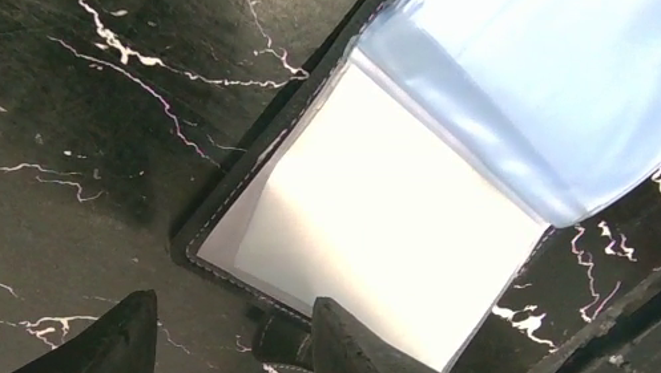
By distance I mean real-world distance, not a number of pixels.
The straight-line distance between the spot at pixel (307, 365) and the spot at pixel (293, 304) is 3.3 centimeters.
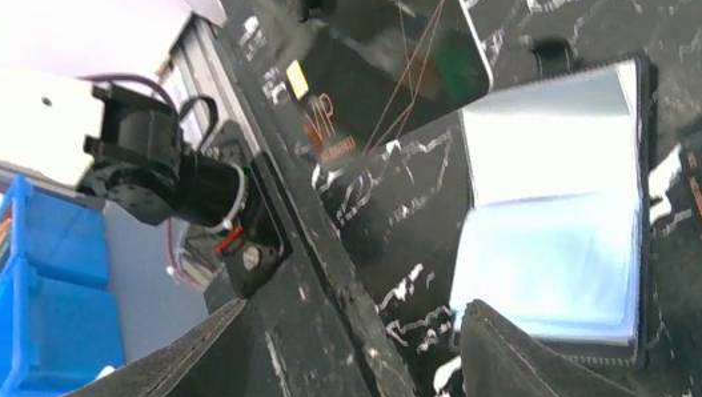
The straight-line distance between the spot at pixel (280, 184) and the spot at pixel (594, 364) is 31.0 centimeters.
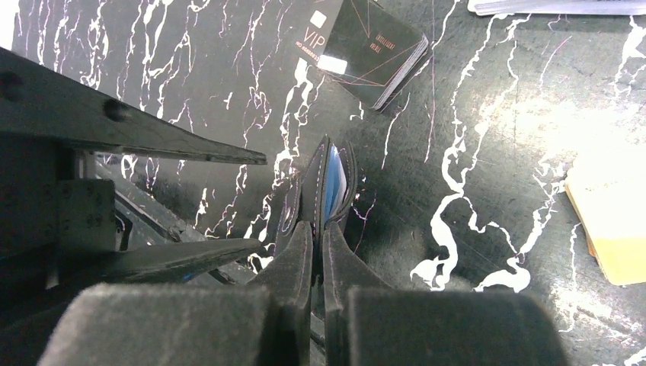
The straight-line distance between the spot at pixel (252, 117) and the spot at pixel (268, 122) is 1.8 centimeters.
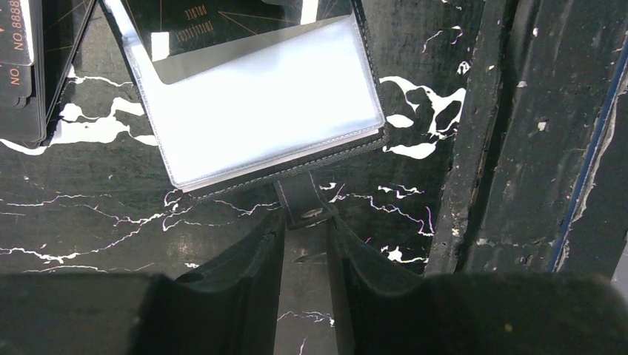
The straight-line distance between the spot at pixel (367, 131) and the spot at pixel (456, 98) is 6.0 centimeters.
